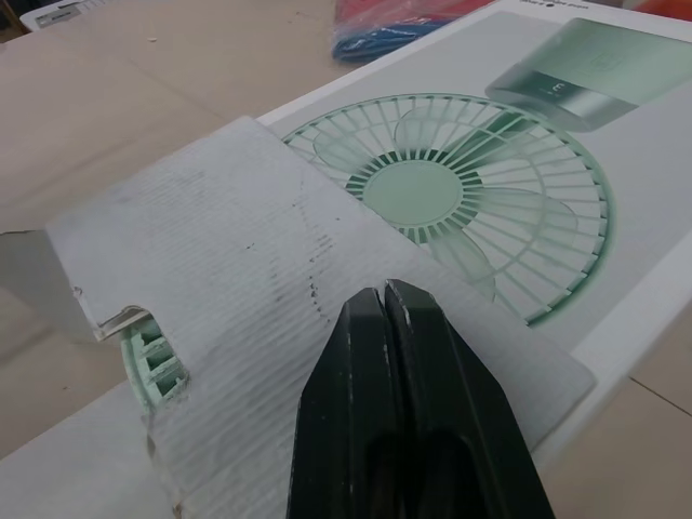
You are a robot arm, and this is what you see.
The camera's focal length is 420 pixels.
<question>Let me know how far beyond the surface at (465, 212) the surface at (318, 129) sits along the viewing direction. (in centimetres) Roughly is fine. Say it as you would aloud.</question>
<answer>four centimetres</answer>
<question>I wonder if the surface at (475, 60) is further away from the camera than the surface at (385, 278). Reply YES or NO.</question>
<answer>YES</answer>
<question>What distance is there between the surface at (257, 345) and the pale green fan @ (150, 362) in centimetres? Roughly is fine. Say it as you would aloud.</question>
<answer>three centimetres</answer>
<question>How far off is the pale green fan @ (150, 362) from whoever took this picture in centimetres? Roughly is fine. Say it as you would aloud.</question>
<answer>eleven centimetres</answer>
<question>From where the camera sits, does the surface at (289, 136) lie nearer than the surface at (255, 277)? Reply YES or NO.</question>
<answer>NO</answer>
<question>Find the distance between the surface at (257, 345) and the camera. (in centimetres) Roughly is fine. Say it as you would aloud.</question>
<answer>ten centimetres</answer>
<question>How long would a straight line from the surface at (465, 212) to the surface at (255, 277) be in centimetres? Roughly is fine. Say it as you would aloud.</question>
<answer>six centimetres</answer>
